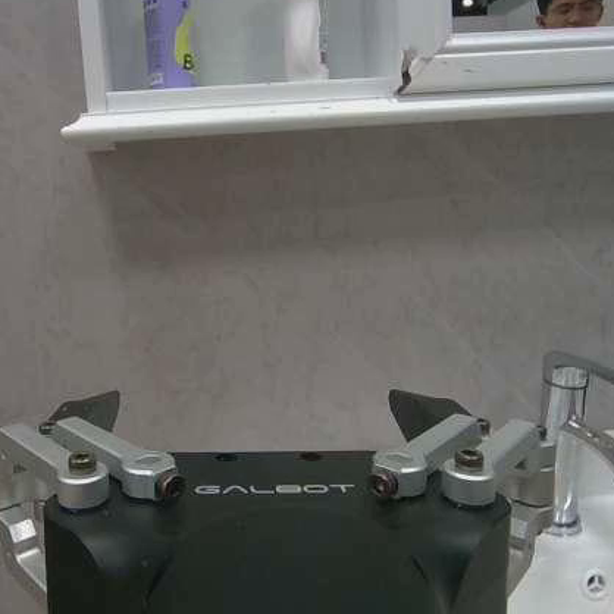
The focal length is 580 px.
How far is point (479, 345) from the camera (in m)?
0.652
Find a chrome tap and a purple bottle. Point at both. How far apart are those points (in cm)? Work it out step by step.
Chrome tap: pixel (567, 372), depth ≈ 56.5 cm
Purple bottle: pixel (169, 19), depth ≈ 51.6 cm
Gap in the image plane ≈ 50.8 cm
Depth gap = 56.5 - 51.6 = 4.9 cm
Distance = √(gap in the image plane² + depth gap²) = √(50.8² + 4.9²) = 51.0 cm
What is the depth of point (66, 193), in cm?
59.9
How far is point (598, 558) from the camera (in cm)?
56.3
